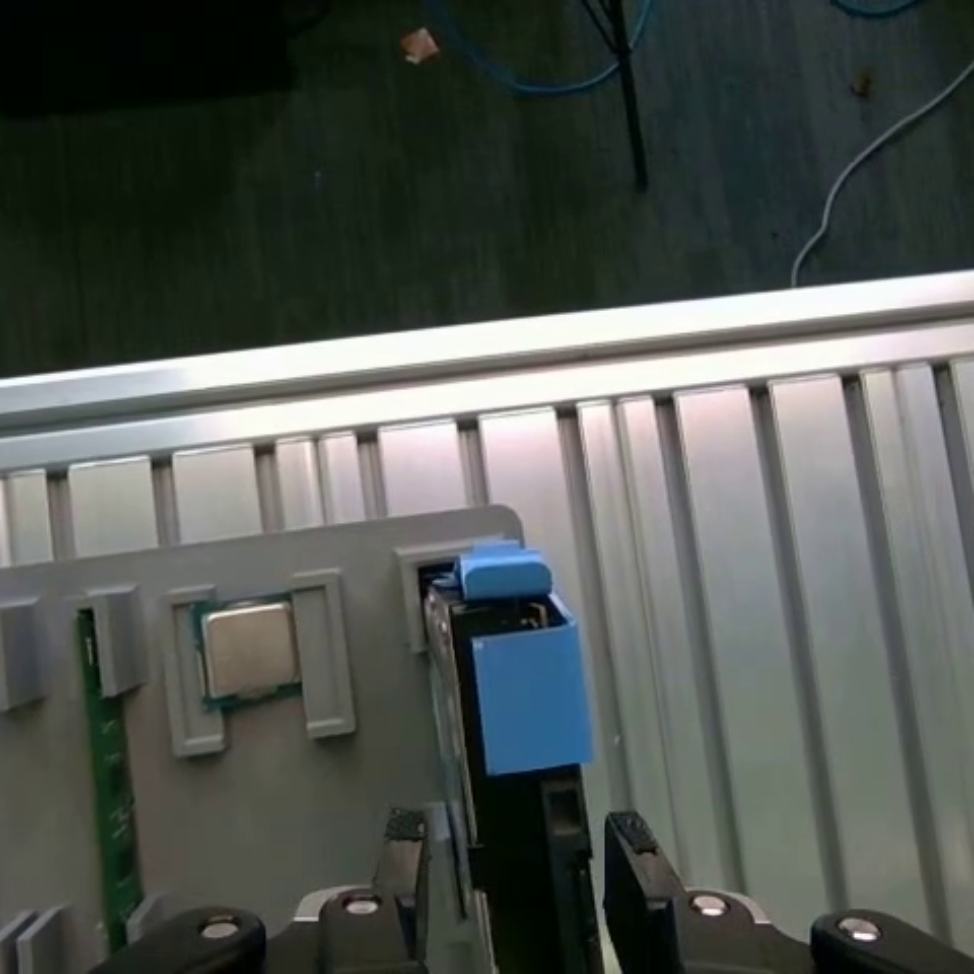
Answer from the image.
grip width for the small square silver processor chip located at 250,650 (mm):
32
